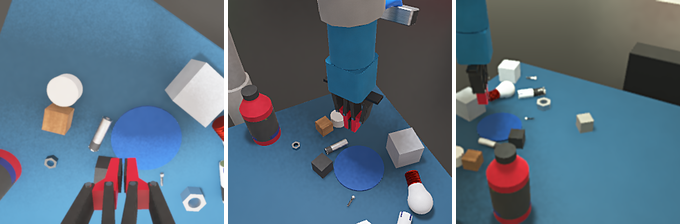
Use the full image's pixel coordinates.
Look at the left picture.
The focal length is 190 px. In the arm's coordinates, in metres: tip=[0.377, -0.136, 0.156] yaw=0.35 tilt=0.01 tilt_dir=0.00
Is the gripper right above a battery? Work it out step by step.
Battery: at (100, 133)
Spot straight below the gripper: (125, 127)
Error right in the image: about -0.033 m
Error up in the image: about -0.003 m
Image right, in the arm's axes = (cos(yaw), sin(yaw)) = (cos(0.35), sin(0.35)) = (0.939, 0.343)
Image up, in the arm's axes = (-sin(yaw), cos(yaw)) = (-0.343, 0.939)
Move = error right * image right + error up * image up = -0.033 * (0.939, 0.343) + (-0.003) * (-0.343, 0.939) = (-0.030, -0.014) m
New position = tip + move = (0.377, -0.136) + (-0.030, -0.014) = (0.347, -0.150) m
Length of the move = sqrt((-0.030)^2 + (-0.014)^2) = 0.033 m
Lined up (within 0.02 m)? 0.033 >= 0.02, so no
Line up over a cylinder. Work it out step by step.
Cylinder: at (64, 90)
Spot straight below the gripper: (125, 127)
Error right in the image: about -0.069 m
Error up in the image: about 0.058 m
Image right, in the arm's axes = (cos(yaw), sin(yaw)) = (cos(0.35), sin(0.35)) = (0.939, 0.343)
Image up, in the arm's axes = (-sin(yaw), cos(yaw)) = (-0.343, 0.939)
Move = error right * image right + error up * image up = -0.069 * (0.939, 0.343) + 0.058 * (-0.343, 0.939) = (-0.085, 0.031) m
New position = tip + move = (0.377, -0.136) + (-0.085, 0.031) = (0.292, -0.105) m
Length of the move = sqrt((-0.085)^2 + 0.031^2) = 0.090 m
Already lined up (within 0.02 m)? 0.090 >= 0.02, so no
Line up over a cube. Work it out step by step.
Cube: at (101, 168)
Spot straight below the gripper: (125, 127)
Error right in the image: about -0.032 m
Error up in the image: about -0.047 m
Image right, in the arm's axes = (cos(yaw), sin(yaw)) = (cos(0.35), sin(0.35)) = (0.939, 0.343)
Image up, in the arm's axes = (-sin(yaw), cos(yaw)) = (-0.343, 0.939)
Move = error right * image right + error up * image up = -0.032 * (0.939, 0.343) + (-0.047) * (-0.343, 0.939) = (-0.014, -0.055) m
New position = tip + move = (0.377, -0.136) + (-0.014, -0.055) = (0.363, -0.191) m
Length of the move = sqrt((-0.014)^2 + (-0.055)^2) = 0.057 m
Already lined up (within 0.02 m)? 0.057 >= 0.02, so no
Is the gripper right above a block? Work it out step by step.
Block: at (57, 119)
Spot straight below the gripper: (125, 127)
Error right in the image: about -0.081 m
Error up in the image: about 0.024 m
Image right, in the arm's axes = (cos(yaw), sin(yaw)) = (cos(0.35), sin(0.35)) = (0.939, 0.343)
Image up, in the arm's axes = (-sin(yaw), cos(yaw)) = (-0.343, 0.939)
Move = error right * image right + error up * image up = -0.081 * (0.939, 0.343) + 0.024 * (-0.343, 0.939) = (-0.084, -0.005) m
New position = tip + move = (0.377, -0.136) + (-0.084, -0.005) = (0.293, -0.141) m
Length of the move = sqrt((-0.084)^2 + (-0.005)^2) = 0.084 m
Lined up (within 0.02 m)? 0.084 >= 0.02, so no
